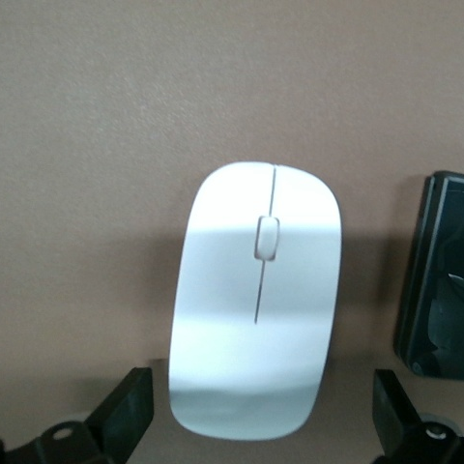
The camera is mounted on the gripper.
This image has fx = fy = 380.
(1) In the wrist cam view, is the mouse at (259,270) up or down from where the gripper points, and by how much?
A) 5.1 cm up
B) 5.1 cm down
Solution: A
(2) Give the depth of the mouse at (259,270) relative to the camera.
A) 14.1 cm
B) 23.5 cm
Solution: A
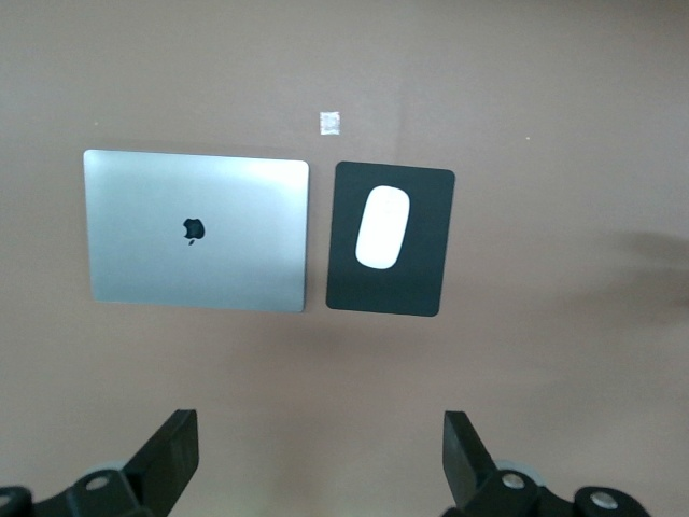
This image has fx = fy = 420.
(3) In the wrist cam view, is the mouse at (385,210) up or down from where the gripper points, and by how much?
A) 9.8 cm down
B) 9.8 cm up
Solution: B
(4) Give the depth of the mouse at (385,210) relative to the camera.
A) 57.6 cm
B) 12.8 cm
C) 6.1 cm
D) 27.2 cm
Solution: A
